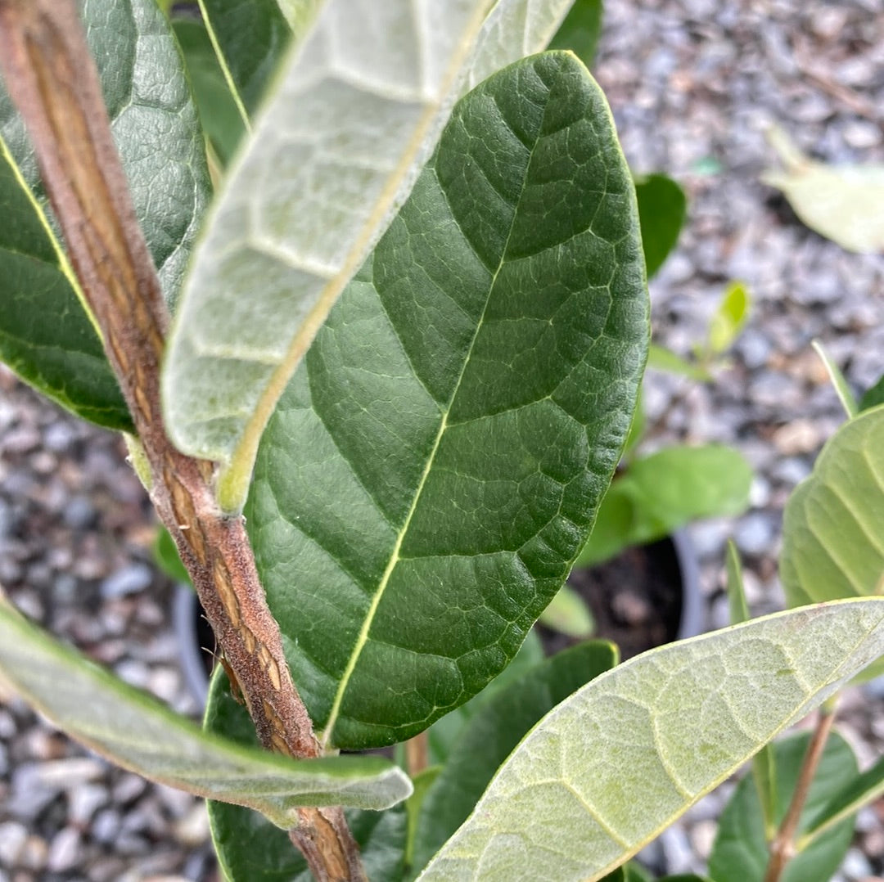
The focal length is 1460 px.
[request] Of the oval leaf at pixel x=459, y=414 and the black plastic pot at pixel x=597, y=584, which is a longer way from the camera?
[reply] black plastic pot
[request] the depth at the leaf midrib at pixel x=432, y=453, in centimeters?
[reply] 13.4
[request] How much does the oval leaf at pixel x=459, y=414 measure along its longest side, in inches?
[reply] 2.5
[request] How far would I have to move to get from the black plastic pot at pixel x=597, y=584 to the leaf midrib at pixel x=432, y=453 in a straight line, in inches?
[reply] 10.4
